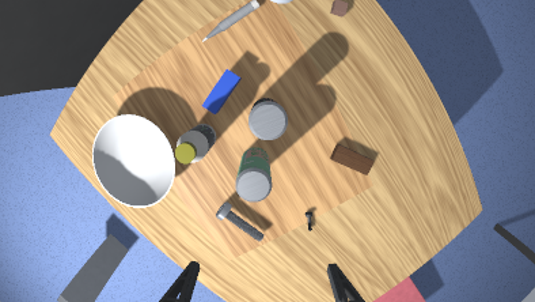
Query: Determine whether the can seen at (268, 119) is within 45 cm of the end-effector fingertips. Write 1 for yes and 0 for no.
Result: 1
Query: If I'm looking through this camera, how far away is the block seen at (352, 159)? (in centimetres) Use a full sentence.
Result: In this image, the depth of the block seen at (352, 159) is roughly 47 cm.
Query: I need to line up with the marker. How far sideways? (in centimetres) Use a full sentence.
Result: The sideways correction needed to align the end effector with the marker is 5 cm to the left.
